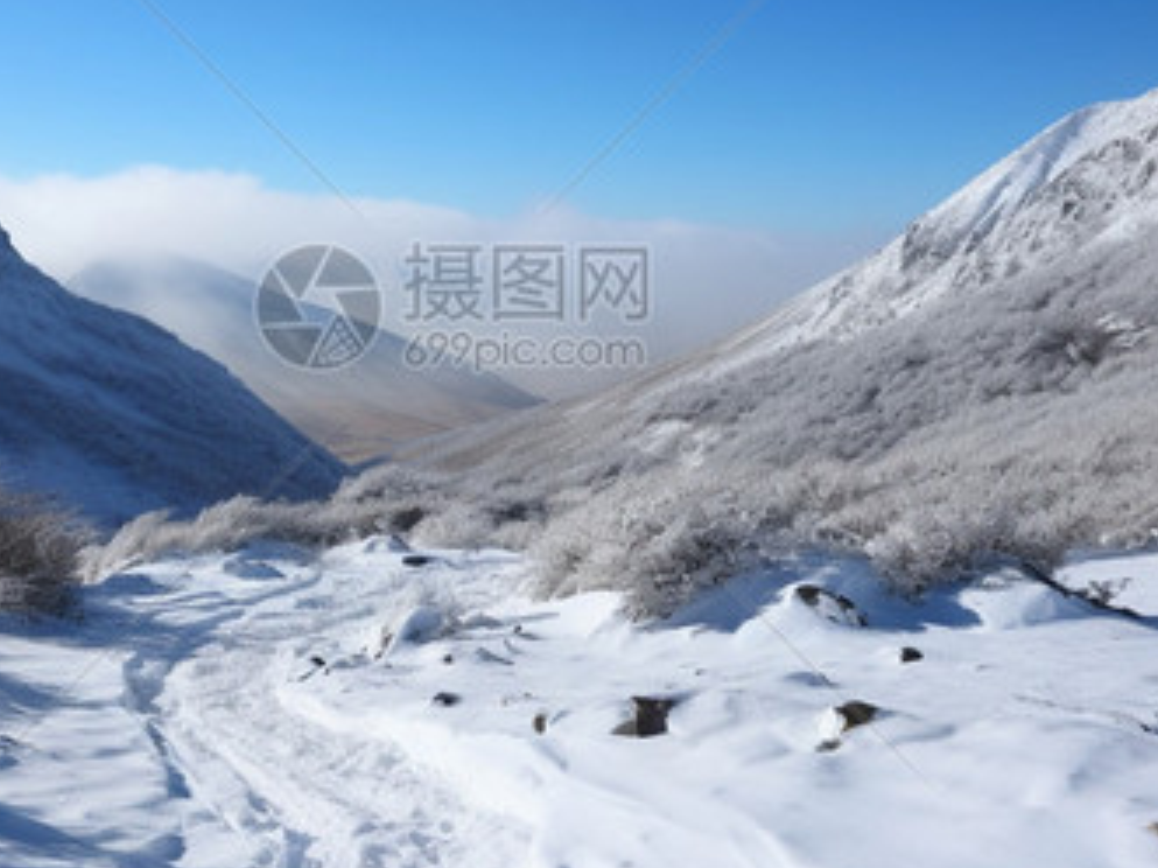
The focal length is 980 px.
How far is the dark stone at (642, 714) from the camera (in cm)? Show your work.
Edge pixels: (614, 734), (678, 699)
Actual size ~ 35.6 cm
Size in pixels = sqrt((678 - 614)**2 + (734 - 699)**2) = 73 px
Depth = focal length * actual size / size in pixels = 980 * 35.6 / 73 = 477.9 cm
